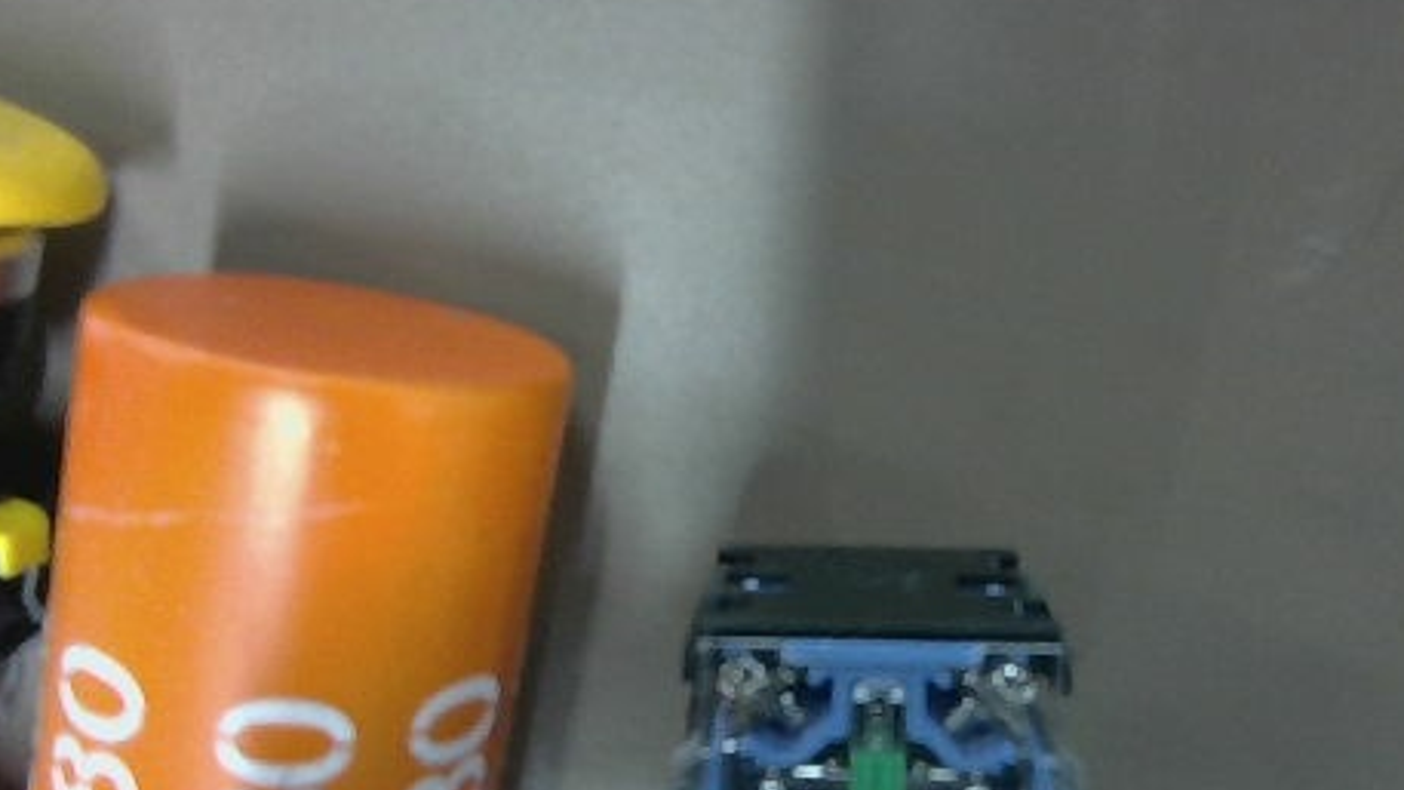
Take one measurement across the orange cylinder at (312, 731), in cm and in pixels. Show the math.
Physical size ≈ 4.4 cm
Endpoints: (38, 698), (501, 755)
Apparent size = √((501 − 38)² + (755 − 698)²) = 466 px
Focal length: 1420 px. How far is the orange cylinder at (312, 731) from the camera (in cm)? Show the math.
Depth = focal length × physical size ÷ apparent size = 1420 × 4.4 ÷ 466 = 13.4 cm
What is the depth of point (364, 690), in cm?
13.1
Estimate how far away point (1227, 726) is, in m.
0.175
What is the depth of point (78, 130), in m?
0.161
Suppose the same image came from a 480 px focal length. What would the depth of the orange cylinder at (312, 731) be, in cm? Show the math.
Depth = focal length × physical size ÷ apparent size = 480 × 4.4 ÷ 466 = 4.5 cm
